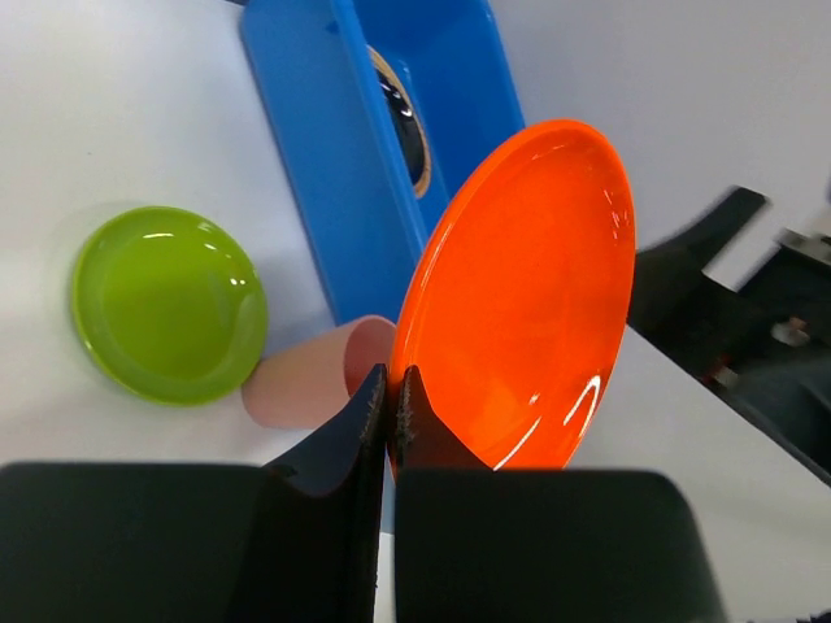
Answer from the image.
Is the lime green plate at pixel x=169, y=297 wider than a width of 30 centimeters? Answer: no
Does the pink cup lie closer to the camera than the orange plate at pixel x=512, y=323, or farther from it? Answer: farther
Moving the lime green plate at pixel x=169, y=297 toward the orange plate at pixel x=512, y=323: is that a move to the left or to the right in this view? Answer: right
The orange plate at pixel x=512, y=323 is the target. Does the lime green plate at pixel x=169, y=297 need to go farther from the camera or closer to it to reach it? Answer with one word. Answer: closer
